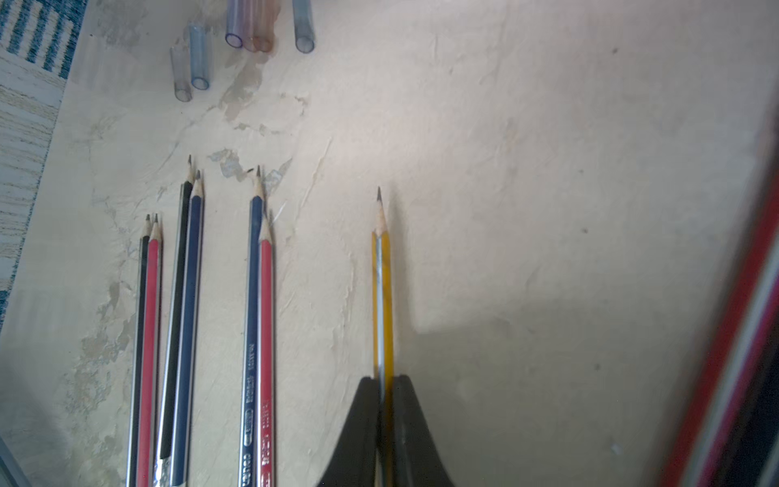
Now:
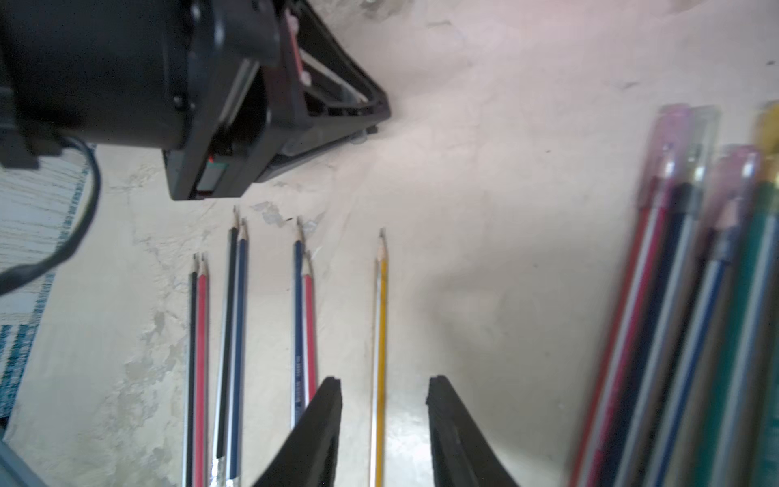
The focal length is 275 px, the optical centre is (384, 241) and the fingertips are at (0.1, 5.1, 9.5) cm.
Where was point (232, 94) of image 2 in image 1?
out of view
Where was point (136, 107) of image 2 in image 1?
out of view
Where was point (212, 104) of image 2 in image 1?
out of view
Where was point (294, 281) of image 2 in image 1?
[250, 249]
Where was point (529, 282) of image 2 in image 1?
[574, 254]
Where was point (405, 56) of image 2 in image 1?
out of view
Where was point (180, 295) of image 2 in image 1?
[134, 263]
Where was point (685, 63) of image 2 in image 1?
out of view
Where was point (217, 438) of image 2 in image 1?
[161, 436]
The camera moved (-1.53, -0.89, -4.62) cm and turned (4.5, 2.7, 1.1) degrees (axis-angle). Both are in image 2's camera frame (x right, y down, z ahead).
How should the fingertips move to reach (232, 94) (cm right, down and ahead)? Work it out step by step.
Match in image 1: out of view, so can't triangulate
Estimated depth ~ 7.7 cm
Right of the camera ~ -4.3 cm
Down from the camera ~ -3.9 cm
Offset = (right, down, depth) - fingertips = (-4.3, -3.9, 7.7) - (0.1, 5.1, 9.5) = (-4.4, -9.0, -1.8) cm
Between the fingers? no
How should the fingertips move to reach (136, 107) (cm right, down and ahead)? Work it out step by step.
Match in image 1: out of view, so can't triangulate
Estimated depth ~ 7.9 cm
Right of the camera ~ -7.2 cm
Down from the camera ~ -3.6 cm
Offset = (right, down, depth) - fingertips = (-7.2, -3.6, 7.9) - (0.1, 5.1, 9.5) = (-7.3, -8.7, -1.6) cm
Between the fingers? no
